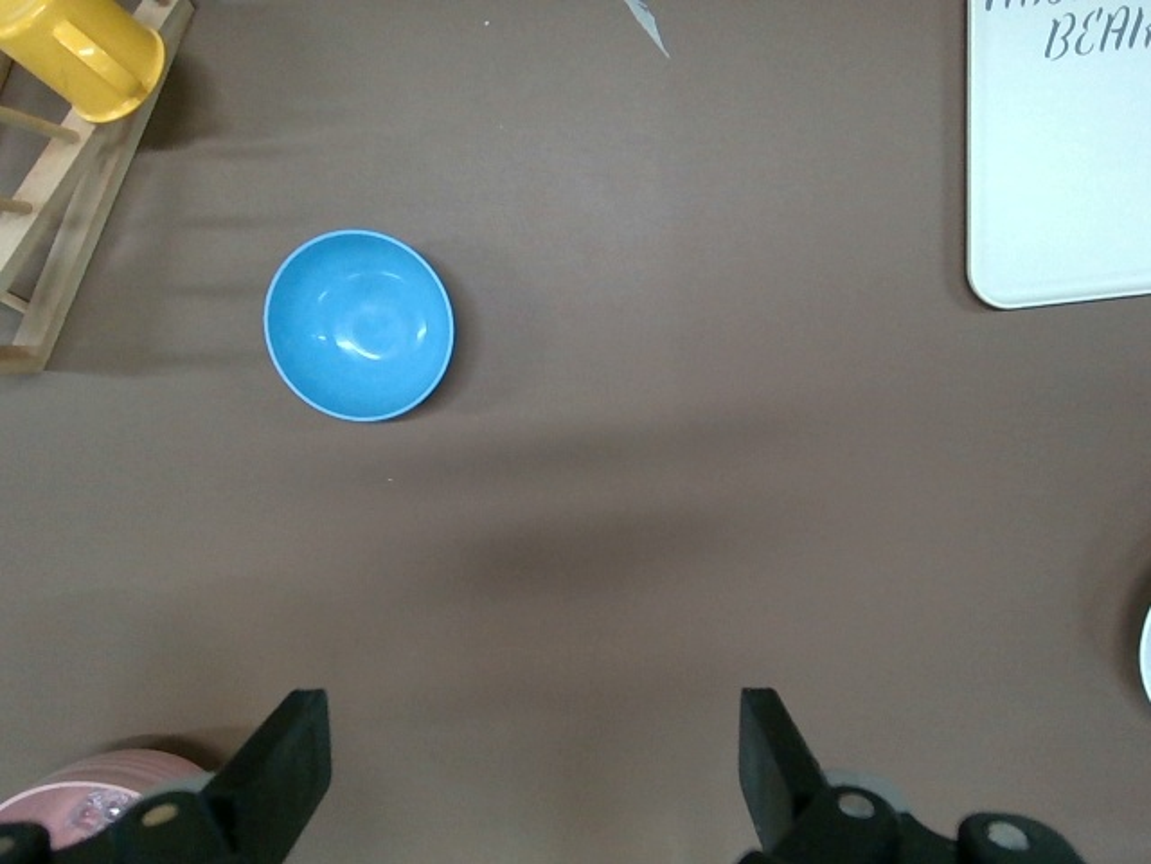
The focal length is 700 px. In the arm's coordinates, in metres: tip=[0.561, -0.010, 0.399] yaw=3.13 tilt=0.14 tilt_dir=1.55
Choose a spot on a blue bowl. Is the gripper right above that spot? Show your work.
Blue bowl: pixel (356, 310)
Spot straight below the gripper: (568, 405)
Error right in the picture ≈ -0.157 m
Error up in the picture ≈ 0.079 m
Picture right, in the arm's axes = (cos(yaw), sin(yaw)) = (cos(3.13), sin(3.13)) = (-1.000, 0.012)
Picture up, in the arm's axes = (-sin(yaw), cos(yaw)) = (-0.012, -1.000)
Move = error right × picture right + error up × picture up = -0.157 × (-1.000, 0.012) + 0.079 × (-0.012, -1.000) = (0.156, -0.081) m
Goal = tip + move = (0.561, -0.010) + (0.156, -0.081) = (0.717, -0.091) m
Length of the move = √(0.156² + (-0.081)²) = 0.176 m
Lined up (within 0.02 m)? 0.176 ≥ 0.02, so no
